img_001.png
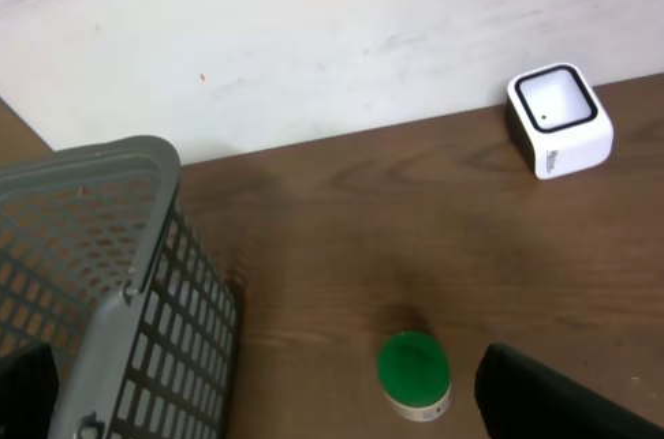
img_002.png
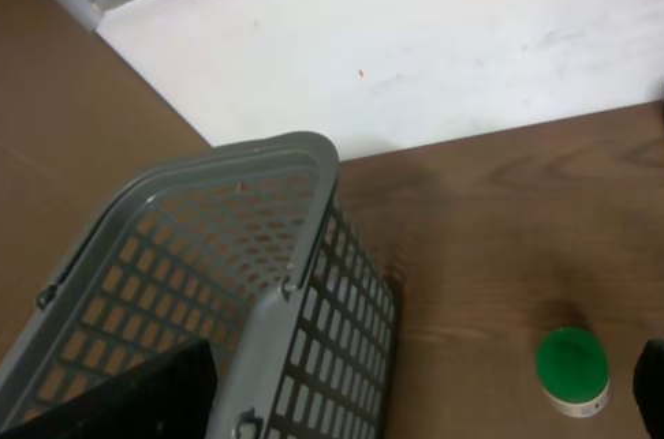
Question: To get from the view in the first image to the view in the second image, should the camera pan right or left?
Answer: left

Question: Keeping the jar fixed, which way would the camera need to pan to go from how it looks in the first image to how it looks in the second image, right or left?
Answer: left

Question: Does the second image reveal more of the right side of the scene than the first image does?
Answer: no

